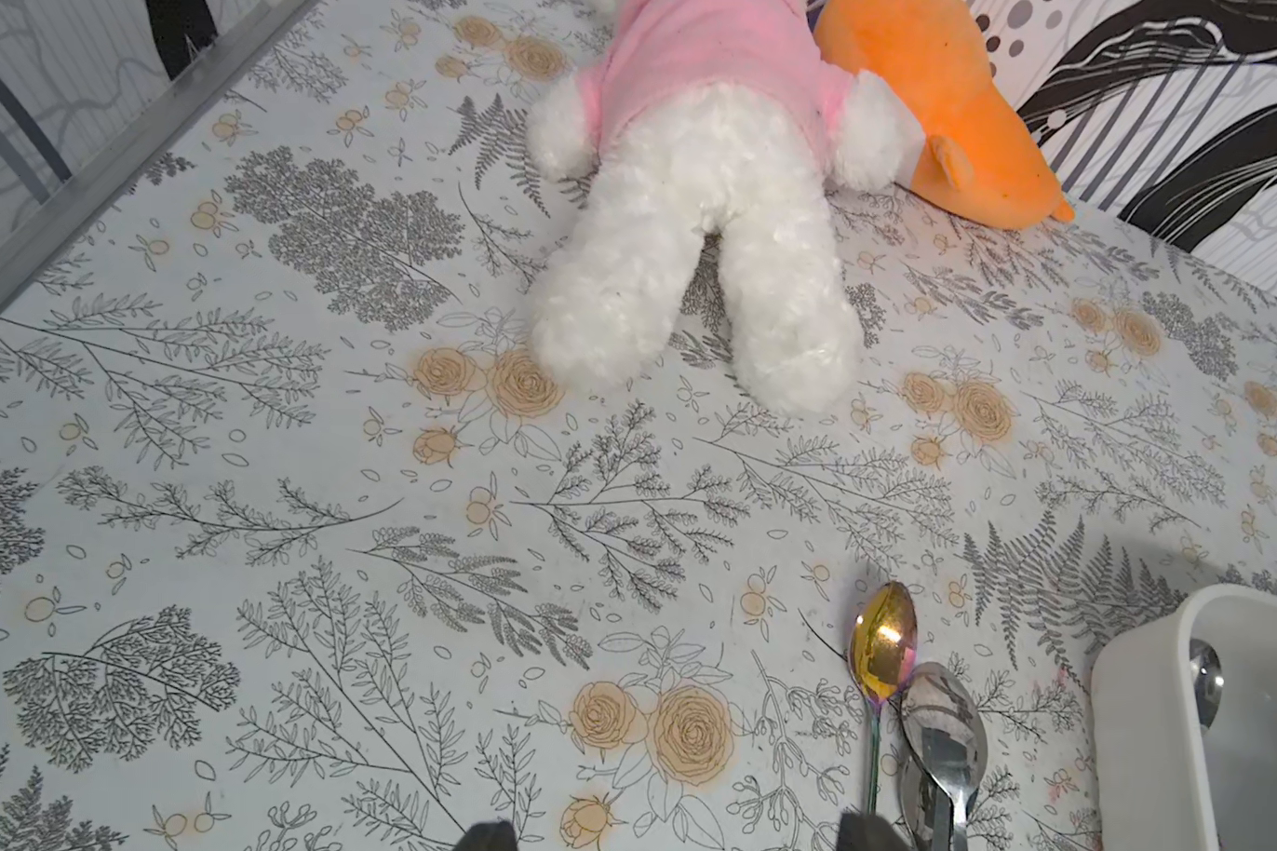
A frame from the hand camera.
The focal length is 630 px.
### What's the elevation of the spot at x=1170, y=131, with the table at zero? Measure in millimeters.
Approx. 57 mm

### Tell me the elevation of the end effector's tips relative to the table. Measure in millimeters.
Approx. 181 mm

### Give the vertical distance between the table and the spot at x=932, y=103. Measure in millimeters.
Approx. 64 mm

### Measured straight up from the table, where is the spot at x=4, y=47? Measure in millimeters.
Approx. 16 mm

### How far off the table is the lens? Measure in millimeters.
Approx. 286 mm

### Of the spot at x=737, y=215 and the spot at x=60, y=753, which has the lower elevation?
The spot at x=60, y=753

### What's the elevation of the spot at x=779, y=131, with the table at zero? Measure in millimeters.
Approx. 91 mm

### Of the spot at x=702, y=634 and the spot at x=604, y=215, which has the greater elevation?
The spot at x=604, y=215

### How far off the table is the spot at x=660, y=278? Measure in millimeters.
Approx. 49 mm

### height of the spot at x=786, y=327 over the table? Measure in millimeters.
Approx. 52 mm

